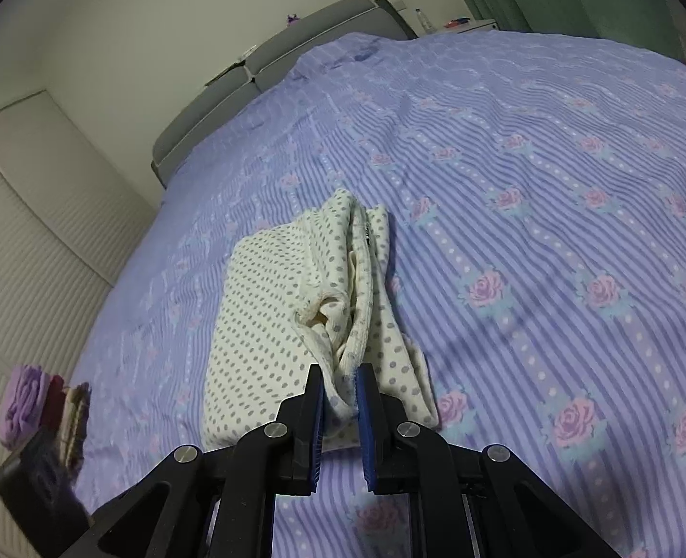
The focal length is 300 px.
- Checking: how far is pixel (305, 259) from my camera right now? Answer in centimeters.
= 19.7
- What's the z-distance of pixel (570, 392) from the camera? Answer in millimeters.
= 91
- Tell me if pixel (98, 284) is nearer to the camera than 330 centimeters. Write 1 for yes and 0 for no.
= 1
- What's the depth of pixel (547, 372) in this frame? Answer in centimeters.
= 10.3
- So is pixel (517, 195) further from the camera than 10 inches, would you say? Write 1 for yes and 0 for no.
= 0
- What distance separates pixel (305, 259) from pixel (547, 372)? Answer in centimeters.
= 15.7
